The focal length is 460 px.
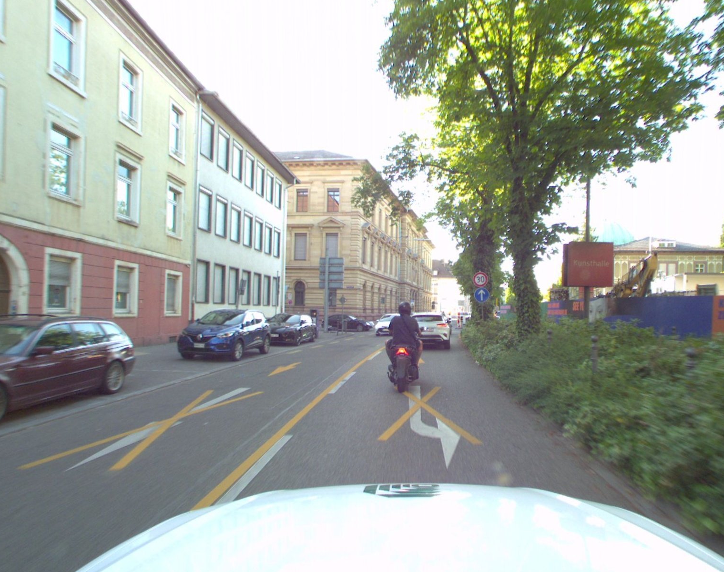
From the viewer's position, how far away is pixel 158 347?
59.3 ft

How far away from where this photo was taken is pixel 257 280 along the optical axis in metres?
30.3

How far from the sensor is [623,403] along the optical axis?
5.06 m

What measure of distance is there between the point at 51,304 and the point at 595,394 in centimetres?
1432

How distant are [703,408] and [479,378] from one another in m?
6.63

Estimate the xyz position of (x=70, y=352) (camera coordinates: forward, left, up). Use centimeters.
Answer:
(797, 476, -110)

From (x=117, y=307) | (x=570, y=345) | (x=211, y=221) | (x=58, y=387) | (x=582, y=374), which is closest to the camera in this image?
(x=582, y=374)

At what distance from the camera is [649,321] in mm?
13992

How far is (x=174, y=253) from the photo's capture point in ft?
66.4

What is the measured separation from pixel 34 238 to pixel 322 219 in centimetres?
3568

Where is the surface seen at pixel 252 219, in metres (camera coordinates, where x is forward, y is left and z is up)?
(28.99, 6.55, 3.97)

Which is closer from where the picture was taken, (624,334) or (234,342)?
(624,334)

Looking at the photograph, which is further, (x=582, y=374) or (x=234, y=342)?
(x=234, y=342)

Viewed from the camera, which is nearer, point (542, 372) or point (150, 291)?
point (542, 372)

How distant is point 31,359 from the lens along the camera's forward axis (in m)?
7.12

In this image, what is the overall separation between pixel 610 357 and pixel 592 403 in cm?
273

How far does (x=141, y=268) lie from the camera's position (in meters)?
17.7

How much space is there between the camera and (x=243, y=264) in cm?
2768

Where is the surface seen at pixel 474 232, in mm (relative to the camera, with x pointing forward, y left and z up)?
(19269, -4822, 2211)

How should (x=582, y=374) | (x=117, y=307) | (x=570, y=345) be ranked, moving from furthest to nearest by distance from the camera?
(x=117, y=307)
(x=570, y=345)
(x=582, y=374)

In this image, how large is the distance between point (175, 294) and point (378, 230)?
34.3 meters

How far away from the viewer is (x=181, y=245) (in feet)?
68.6

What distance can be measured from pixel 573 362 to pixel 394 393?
3.29 metres
